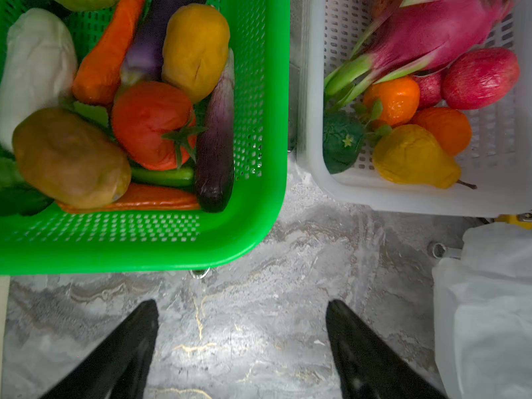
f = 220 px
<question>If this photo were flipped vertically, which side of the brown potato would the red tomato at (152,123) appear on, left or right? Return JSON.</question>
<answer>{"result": "right"}</answer>
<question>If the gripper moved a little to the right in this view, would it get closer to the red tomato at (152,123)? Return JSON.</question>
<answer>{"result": "no"}</answer>
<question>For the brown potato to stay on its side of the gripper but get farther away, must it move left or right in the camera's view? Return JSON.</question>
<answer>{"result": "left"}</answer>
